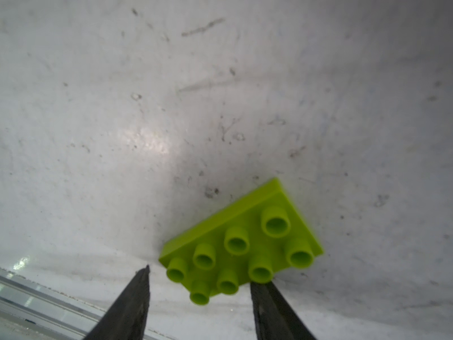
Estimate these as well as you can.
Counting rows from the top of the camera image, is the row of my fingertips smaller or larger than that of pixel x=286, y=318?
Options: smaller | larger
smaller
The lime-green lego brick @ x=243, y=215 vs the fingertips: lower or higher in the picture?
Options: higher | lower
higher
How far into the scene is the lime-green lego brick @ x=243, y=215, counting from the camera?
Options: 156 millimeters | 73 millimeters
73 millimeters
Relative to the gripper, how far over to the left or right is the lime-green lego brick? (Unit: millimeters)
15 millimeters to the right
